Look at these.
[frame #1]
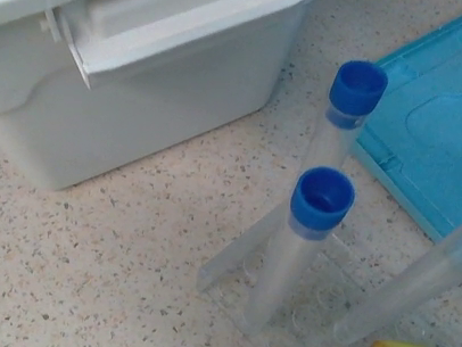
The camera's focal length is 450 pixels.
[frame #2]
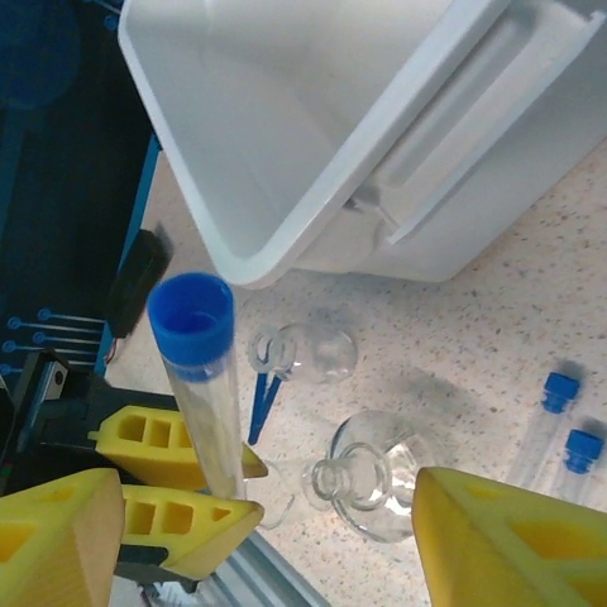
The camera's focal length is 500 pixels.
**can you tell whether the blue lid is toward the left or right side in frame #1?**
right

